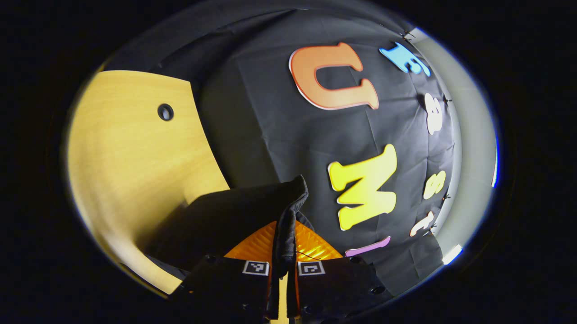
Q1. i need the depth for pixel (207, 183)
In cm, please.
A1. It's about 36.3cm away.

Q2. camera to pixel (392, 176) distance pls
In cm, please.
A2. The depth is 44.6cm.

Q3. How far does the camera sit from pixel (382, 209) (cm)?
A3. It's roughly 48.3cm from the lens.

Q4. Who is nearer to the camera, pixel (232, 146) or pixel (205, 182)?
A4. Pixel (205, 182) is closest.

Q5. Depth reading at pixel (283, 157) (cm)?
A5. It's 42.3cm away.

Q6. What's the distance to pixel (278, 160) from the camera position (cm)?
A6. 42.5cm or so.

